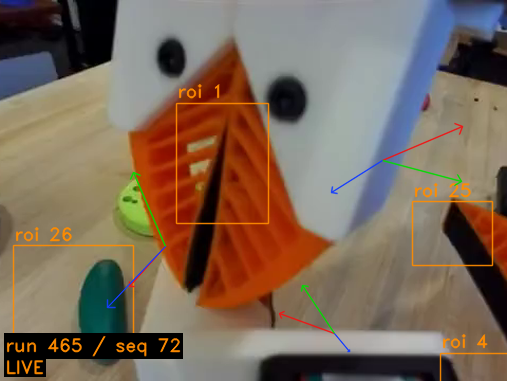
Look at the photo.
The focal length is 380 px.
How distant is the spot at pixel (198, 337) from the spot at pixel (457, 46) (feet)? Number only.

5.6

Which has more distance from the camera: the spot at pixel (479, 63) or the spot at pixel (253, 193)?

spot at pixel (479, 63)

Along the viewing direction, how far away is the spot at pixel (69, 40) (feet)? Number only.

7.4

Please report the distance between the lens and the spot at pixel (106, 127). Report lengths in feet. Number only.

1.8

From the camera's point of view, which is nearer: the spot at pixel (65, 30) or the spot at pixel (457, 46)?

spot at pixel (457, 46)

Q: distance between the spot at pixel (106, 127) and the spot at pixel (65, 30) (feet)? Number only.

6.8

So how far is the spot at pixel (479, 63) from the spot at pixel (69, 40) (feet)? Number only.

6.9

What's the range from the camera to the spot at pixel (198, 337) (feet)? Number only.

0.4

